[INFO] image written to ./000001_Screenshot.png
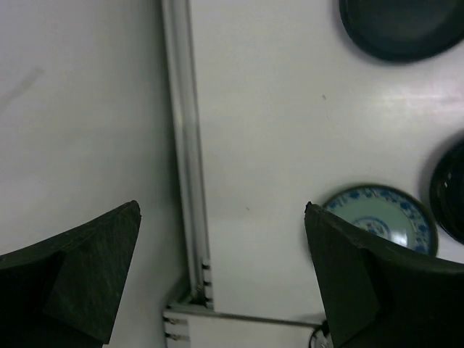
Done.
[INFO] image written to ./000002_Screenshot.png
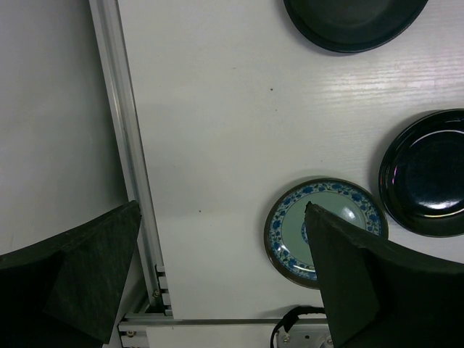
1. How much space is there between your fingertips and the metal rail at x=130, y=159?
29.8 centimetres
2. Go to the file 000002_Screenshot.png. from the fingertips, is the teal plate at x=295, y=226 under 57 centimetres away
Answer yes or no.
yes
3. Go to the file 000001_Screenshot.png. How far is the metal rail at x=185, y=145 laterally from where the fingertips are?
6.9 centimetres to the left
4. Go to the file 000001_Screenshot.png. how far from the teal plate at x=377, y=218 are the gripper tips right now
28.2 centimetres
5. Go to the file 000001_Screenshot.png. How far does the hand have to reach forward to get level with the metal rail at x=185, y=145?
24.2 centimetres
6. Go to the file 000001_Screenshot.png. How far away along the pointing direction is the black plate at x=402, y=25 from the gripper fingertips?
24.1 centimetres
